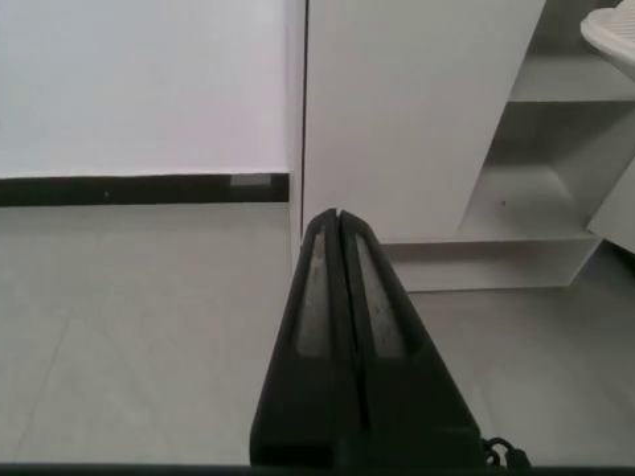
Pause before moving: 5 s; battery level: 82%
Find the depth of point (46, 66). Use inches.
About 25.8 inches
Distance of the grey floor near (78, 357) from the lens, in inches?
About 24.3 inches
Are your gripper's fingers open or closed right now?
They are closed, with their tips together.
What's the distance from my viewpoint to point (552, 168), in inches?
About 29.4 inches
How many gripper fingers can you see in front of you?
I can see two gripper fingers.
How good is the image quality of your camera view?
The image is a little soft and grainy, but the main shapes are still clear.
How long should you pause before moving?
5 seconds
